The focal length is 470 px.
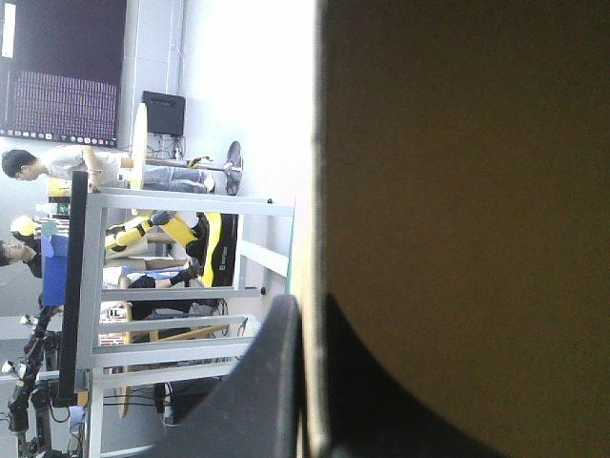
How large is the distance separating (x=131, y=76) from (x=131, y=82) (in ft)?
0.203

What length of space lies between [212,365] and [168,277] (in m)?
1.668

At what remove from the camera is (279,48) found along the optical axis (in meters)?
2.969

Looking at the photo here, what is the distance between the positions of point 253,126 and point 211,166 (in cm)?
59.5

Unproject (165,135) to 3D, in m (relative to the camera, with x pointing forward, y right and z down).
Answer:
(5.280, -1.519, -0.788)

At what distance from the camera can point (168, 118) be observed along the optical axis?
5293 mm

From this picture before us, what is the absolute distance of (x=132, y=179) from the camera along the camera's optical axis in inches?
130.92

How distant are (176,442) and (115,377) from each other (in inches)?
80.60

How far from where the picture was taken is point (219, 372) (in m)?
2.120

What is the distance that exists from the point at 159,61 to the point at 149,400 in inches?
155.70

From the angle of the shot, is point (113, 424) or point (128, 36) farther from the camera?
point (128, 36)

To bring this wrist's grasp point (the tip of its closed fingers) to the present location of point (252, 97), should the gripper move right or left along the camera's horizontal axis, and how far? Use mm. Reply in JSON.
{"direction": "left", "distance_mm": 356}

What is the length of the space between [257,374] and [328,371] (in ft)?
0.040

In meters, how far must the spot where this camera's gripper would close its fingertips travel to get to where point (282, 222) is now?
2.597

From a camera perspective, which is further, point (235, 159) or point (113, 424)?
point (235, 159)

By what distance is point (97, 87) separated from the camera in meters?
5.021

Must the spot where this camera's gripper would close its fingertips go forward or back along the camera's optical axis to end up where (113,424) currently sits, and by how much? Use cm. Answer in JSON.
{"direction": "forward", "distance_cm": 231.3}

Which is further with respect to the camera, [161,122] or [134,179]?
[161,122]

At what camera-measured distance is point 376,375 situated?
80mm

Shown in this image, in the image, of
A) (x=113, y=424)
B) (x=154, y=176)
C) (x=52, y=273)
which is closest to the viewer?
(x=52, y=273)

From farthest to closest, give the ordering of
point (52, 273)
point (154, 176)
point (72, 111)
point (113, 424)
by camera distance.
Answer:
1. point (72, 111)
2. point (154, 176)
3. point (113, 424)
4. point (52, 273)

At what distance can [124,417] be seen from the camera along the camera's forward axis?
245.6cm

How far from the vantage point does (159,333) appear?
10.133 feet

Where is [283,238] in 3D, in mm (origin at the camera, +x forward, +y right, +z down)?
(2681, -102, 186)

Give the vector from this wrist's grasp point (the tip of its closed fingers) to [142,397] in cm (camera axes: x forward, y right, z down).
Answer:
(234.1, -82.4, 96.2)

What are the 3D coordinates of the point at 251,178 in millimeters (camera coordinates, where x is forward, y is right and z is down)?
(3291, -352, -186)

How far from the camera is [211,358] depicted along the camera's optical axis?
194.7 cm
